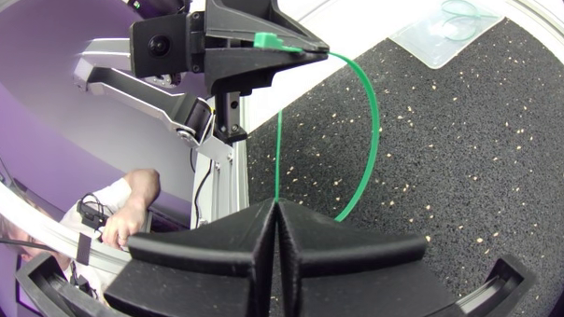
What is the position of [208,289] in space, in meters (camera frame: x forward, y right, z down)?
(0.034, -0.014, 0.026)

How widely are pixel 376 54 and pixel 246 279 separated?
0.381 m

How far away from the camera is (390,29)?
0.315 meters

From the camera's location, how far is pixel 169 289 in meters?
0.031

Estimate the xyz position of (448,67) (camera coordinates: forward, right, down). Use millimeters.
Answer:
(209, 236, -123)

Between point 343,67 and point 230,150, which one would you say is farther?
point 230,150

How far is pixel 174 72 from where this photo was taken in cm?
13.5

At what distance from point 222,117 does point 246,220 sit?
11.8 centimetres

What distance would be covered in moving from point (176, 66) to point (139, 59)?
3.1cm

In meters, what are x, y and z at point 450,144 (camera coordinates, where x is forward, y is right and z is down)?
(0.183, 0.189, -0.013)

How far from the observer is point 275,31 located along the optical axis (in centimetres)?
7.8

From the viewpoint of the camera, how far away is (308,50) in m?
0.074

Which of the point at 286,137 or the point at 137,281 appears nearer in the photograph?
the point at 137,281

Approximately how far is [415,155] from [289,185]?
18.4 cm

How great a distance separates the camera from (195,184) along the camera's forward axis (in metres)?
0.563

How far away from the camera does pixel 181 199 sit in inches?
55.70

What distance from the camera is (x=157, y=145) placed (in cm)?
138.1

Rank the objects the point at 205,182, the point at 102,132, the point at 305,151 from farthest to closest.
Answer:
the point at 102,132, the point at 205,182, the point at 305,151

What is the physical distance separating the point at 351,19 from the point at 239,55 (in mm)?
483

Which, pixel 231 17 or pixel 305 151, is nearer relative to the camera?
pixel 231 17

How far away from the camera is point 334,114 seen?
0.321m

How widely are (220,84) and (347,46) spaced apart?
1.208ft

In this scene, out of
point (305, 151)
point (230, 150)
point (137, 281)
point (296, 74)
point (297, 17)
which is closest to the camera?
point (137, 281)
